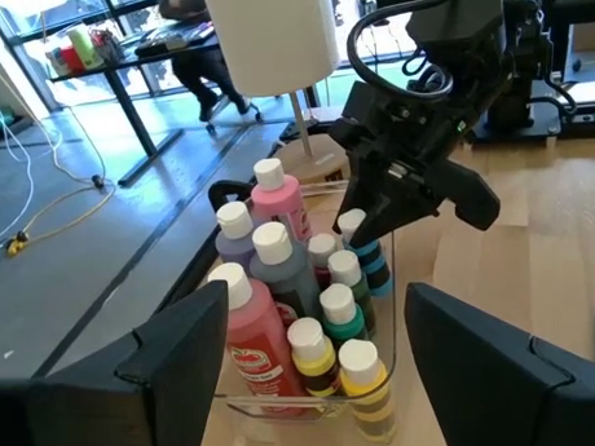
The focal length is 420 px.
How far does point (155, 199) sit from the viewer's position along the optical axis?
2.509 m

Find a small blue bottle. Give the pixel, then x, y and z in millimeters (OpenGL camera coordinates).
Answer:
[371,264], at (72, -41, -414)

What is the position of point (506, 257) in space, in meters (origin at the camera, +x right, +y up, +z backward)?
(0.224, -0.038, -0.461)

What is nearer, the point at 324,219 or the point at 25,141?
the point at 324,219

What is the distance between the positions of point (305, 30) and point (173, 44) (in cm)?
175.4

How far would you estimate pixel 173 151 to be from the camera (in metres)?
2.982

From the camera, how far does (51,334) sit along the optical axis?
1.803 metres

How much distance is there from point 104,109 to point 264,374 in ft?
14.610

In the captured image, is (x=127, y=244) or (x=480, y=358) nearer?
(x=480, y=358)

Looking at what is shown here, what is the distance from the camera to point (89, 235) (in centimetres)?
237.0

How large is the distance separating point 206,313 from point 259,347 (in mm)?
239

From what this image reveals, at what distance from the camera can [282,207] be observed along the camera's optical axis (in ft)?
1.347

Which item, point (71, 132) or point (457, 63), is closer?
point (457, 63)

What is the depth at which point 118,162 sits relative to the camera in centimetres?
307.2

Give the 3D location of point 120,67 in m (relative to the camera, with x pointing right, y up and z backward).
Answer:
(-0.929, 0.815, -2.151)

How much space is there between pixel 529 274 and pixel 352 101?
0.847 ft

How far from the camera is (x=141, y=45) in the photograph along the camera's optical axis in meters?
2.144

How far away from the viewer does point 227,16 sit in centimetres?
51.3
